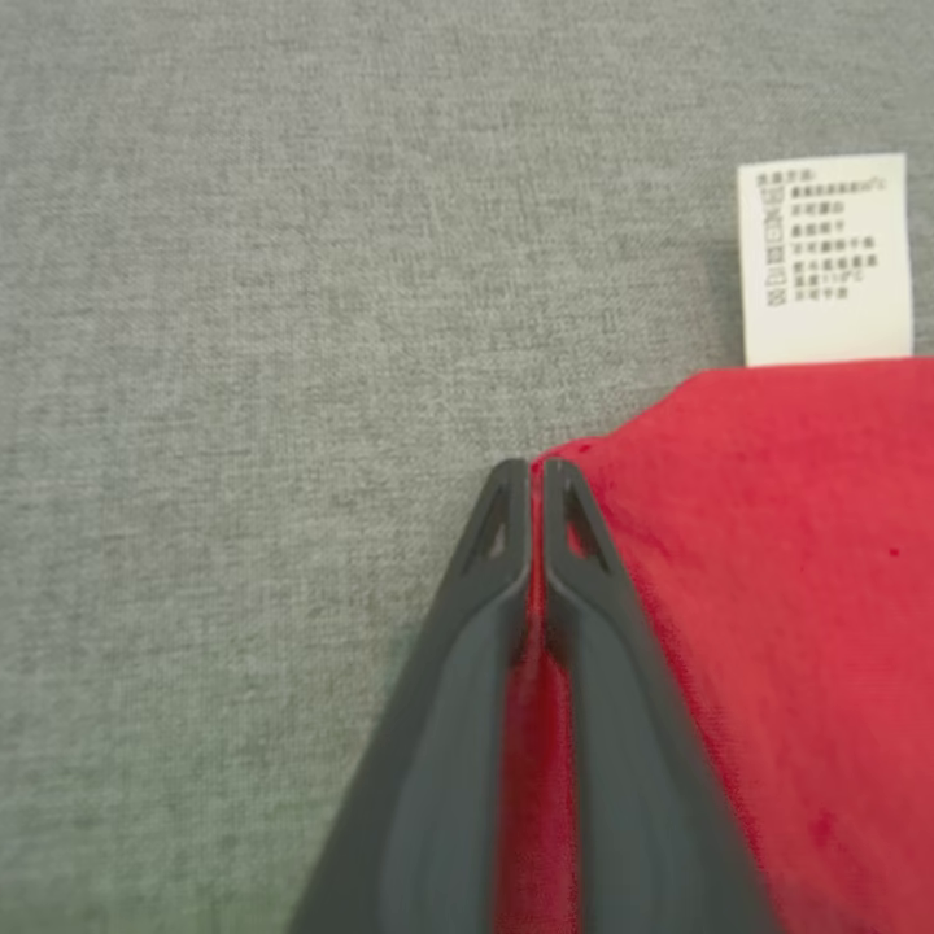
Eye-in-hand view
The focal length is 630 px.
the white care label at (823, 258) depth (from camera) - 10 cm.
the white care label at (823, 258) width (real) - 3 cm.
